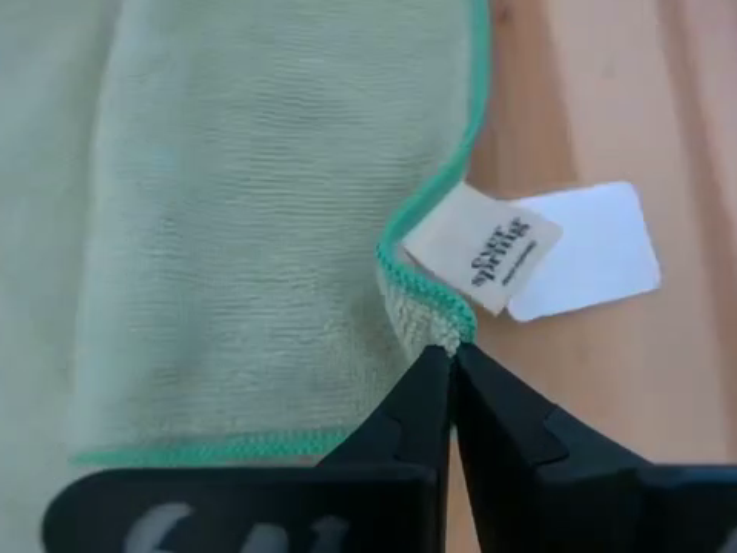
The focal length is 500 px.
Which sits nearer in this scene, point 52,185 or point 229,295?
point 229,295

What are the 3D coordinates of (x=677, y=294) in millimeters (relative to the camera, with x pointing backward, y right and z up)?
(-143, 93, -5)

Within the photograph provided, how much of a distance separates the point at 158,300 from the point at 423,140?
3.67 inches

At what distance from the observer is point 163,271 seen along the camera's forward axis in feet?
0.500

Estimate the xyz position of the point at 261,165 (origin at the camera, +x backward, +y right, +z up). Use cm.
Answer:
(-15.7, -3.3, 3.5)

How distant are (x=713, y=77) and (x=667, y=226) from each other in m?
0.051

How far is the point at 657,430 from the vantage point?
0.139 m

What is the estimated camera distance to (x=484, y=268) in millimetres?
144

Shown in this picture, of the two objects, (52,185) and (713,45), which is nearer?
(713,45)

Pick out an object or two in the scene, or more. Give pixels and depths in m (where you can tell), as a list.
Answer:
- white rounded tag (590, 261): 0.147 m
- small white fabric care label (489, 254)

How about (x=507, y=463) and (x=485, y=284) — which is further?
(x=485, y=284)

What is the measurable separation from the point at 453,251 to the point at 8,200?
15.0 cm

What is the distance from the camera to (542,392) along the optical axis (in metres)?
0.145

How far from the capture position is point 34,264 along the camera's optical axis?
0.559 ft

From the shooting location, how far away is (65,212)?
0.171 metres

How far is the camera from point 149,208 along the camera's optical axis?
157 mm

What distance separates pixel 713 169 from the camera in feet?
0.481

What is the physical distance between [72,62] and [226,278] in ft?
0.326
